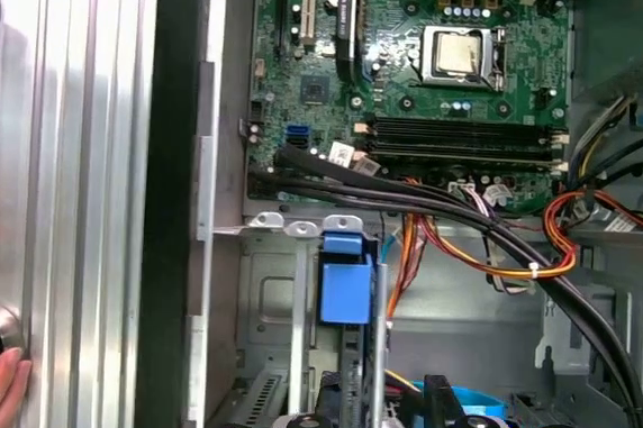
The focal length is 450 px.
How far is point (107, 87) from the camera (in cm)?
35.6
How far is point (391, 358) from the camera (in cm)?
35.2
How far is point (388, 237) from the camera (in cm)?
29.5
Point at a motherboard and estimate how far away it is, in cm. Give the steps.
Position in the image: (410, 60)
Edge pixels: (251, 67), (566, 76)
Size in pixels = sqrt((566 - 251)^2 + (76 - 67)^2) = 315 px
Physical size: about 24.5 cm
Depth = focal length * physical size / size in pixels = 450 * 24.5 / 315 = 35.0 cm
